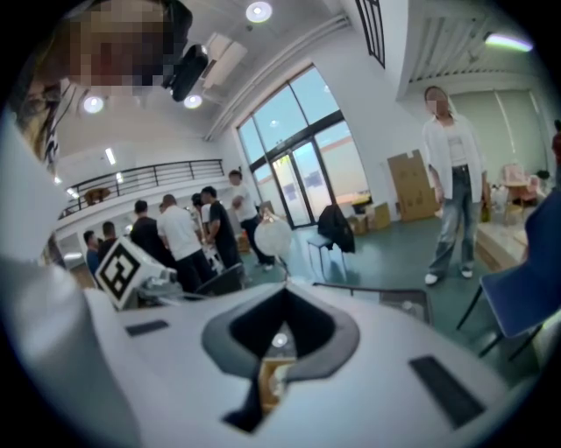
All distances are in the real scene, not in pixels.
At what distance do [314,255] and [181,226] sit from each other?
1.966 m

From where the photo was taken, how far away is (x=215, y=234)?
67.19 inches

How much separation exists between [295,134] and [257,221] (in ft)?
8.603

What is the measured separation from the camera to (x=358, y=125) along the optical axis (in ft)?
7.078

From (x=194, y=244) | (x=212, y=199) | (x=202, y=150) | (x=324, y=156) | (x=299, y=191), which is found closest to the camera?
(x=194, y=244)

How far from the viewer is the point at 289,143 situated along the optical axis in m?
3.372

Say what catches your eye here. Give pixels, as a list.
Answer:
- holder (273, 374)

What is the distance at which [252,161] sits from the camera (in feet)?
14.415

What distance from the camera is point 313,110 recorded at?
107.33 inches

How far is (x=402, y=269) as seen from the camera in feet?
3.551

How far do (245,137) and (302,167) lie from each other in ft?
8.514

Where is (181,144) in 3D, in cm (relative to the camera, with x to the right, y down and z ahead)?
(-368.7, -266.7, 362.1)

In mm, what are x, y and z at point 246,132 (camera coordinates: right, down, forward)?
(-1354, -3142, 4168)

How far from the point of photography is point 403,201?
6.242ft

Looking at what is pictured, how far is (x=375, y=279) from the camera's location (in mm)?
1153

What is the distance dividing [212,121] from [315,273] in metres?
6.349

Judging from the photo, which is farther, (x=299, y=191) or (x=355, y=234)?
(x=299, y=191)

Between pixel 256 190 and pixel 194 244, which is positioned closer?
pixel 194 244
